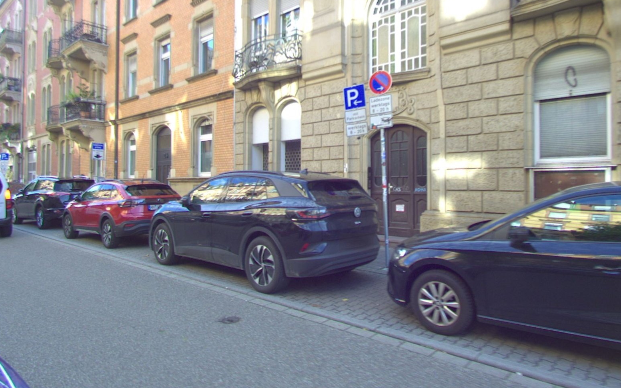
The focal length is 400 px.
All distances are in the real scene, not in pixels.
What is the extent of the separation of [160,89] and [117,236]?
8.10 m

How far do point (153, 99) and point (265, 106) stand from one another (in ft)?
22.1

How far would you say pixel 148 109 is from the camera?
1618cm

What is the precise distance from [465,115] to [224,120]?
25.3 feet

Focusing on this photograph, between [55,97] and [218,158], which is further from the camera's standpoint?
[55,97]

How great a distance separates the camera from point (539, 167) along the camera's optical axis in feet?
21.5

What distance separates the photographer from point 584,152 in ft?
21.1

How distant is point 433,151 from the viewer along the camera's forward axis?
7.99 metres

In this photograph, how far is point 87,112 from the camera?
61.1ft

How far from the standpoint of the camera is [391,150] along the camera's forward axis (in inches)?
352

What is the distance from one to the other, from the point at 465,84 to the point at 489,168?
5.34 ft

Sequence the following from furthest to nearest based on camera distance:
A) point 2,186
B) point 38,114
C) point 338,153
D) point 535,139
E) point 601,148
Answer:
point 38,114, point 2,186, point 338,153, point 535,139, point 601,148

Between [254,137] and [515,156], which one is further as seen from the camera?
[254,137]

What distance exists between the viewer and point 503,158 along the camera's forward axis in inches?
273

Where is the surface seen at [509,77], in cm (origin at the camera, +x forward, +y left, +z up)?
(681, -348, 198)

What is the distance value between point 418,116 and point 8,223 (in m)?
11.0

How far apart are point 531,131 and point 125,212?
8182 mm

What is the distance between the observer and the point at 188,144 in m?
14.1

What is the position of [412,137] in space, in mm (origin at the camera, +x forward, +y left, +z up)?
(8514, -2213, 1198)

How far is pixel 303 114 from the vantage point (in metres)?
10.2

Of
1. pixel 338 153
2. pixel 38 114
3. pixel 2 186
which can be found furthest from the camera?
pixel 38 114

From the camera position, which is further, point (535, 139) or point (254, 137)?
point (254, 137)

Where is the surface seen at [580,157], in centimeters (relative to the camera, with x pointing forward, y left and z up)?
(644, -445, 59)
